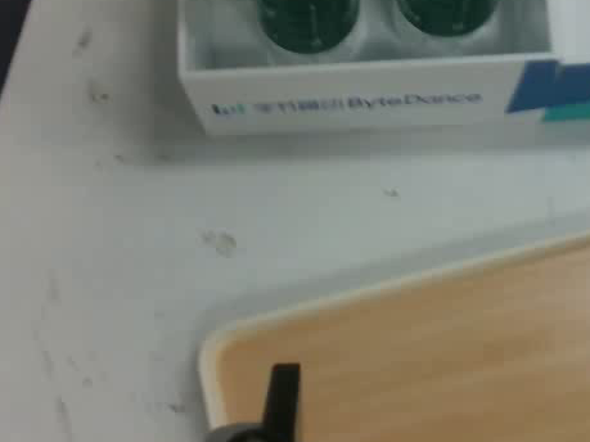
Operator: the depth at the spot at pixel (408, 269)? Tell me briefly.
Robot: 448 mm from the camera.
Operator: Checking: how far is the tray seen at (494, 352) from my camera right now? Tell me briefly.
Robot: Approximately 429 mm.
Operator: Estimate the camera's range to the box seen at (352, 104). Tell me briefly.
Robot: Maybe 437 mm.
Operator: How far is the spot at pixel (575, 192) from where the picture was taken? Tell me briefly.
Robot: Roughly 450 mm.
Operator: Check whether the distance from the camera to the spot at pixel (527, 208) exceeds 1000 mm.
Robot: nope
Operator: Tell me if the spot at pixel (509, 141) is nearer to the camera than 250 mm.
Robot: nope
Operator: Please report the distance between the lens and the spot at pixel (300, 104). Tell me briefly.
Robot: About 437 mm.
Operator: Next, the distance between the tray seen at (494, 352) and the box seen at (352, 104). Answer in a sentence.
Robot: The distance is about 161 mm.
